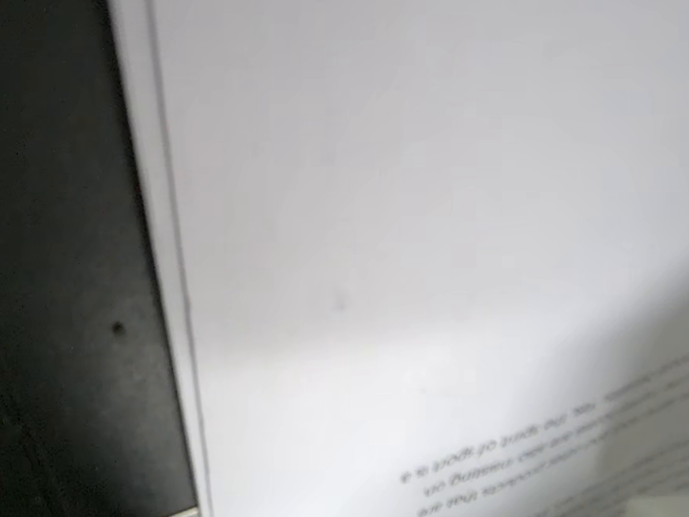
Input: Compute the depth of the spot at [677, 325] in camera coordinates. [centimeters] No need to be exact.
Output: about 11 cm
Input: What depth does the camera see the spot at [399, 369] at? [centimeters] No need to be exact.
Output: about 8 cm
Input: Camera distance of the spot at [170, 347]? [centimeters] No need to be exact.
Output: about 6 cm
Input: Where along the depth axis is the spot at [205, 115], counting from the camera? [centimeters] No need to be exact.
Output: about 5 cm
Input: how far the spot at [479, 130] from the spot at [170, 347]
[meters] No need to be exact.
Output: about 0.04 m
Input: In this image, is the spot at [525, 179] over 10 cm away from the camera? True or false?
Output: false
